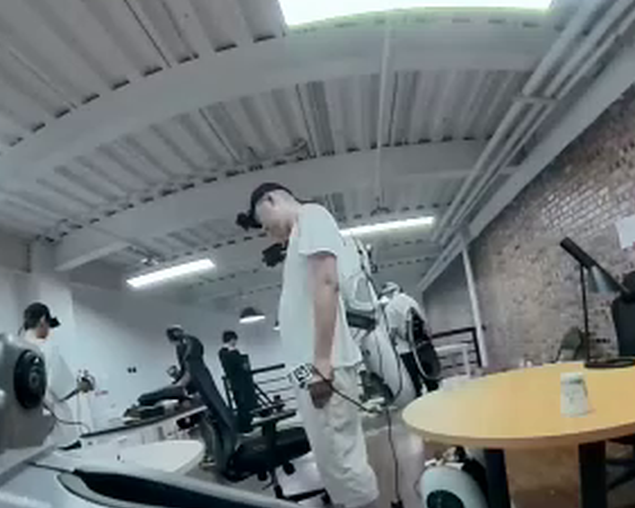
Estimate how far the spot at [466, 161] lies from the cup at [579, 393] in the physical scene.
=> 346cm
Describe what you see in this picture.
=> Several people, some wearing caps, are in a bright industrial-style room with white ceiling beams, a brick wall, office chairs, a round wooden-topped table and robotic equipment.
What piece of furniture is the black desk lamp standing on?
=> The lamp is on the round table with the light wooden top.
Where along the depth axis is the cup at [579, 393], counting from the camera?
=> 54cm
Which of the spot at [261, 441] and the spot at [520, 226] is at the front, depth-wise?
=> the spot at [261, 441]
